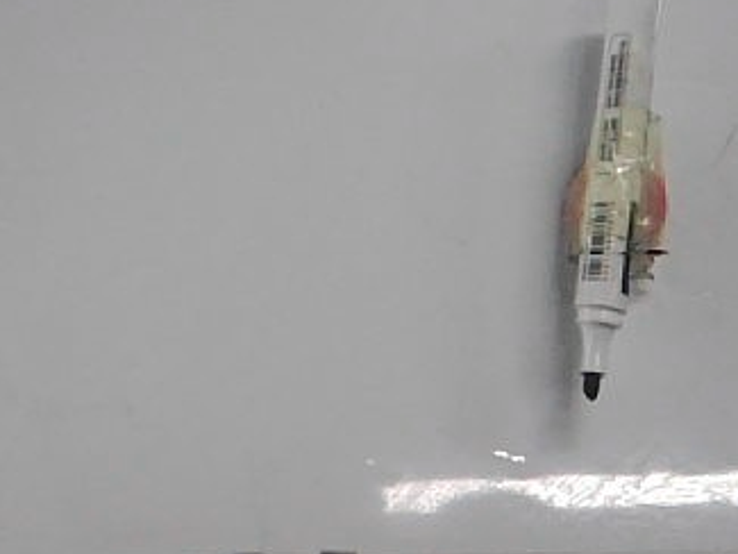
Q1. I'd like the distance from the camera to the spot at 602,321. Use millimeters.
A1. approx. 324 mm

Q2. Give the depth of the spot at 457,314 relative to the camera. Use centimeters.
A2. approx. 34.4 cm

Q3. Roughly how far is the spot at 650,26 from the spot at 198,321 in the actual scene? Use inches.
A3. approx. 6.4 in

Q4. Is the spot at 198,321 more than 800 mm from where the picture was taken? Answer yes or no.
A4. no

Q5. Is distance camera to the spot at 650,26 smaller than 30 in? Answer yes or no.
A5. yes

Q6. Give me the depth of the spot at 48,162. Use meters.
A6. approx. 0.350 m

